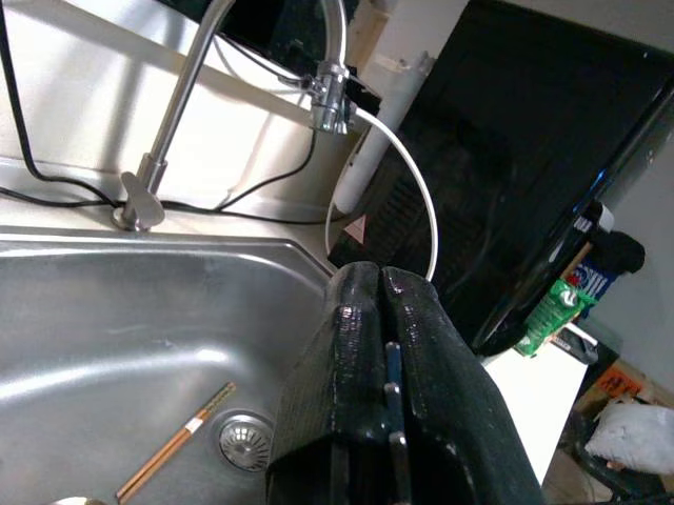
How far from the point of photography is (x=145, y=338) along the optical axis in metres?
0.57

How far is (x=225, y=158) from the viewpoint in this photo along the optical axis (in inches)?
25.15

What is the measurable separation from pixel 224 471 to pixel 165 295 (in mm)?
234

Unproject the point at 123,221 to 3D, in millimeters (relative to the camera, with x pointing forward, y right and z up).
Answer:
(506, -259, 35)

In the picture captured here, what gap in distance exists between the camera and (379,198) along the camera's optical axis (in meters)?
0.68

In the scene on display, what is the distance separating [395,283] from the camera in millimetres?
90

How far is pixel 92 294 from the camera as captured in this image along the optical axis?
47.2cm

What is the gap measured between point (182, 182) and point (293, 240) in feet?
0.66

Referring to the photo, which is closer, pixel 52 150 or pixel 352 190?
pixel 52 150

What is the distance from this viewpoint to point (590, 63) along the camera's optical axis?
0.50m

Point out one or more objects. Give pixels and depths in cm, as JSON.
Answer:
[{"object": "drain", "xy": [248, 439], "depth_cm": 58.1}, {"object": "black appliance", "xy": [506, 159], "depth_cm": 56.1}, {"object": "faucet", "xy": [182, 92], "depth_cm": 45.5}]

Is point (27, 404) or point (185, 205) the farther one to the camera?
point (185, 205)

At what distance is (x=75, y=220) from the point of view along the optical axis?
475mm

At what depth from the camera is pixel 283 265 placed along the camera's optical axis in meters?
0.65

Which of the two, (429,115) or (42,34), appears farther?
(429,115)

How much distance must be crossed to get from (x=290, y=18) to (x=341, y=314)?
0.62 metres

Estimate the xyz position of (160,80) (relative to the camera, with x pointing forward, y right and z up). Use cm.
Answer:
(49.9, -21.2, 20.1)

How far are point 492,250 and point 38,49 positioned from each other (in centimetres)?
55.7
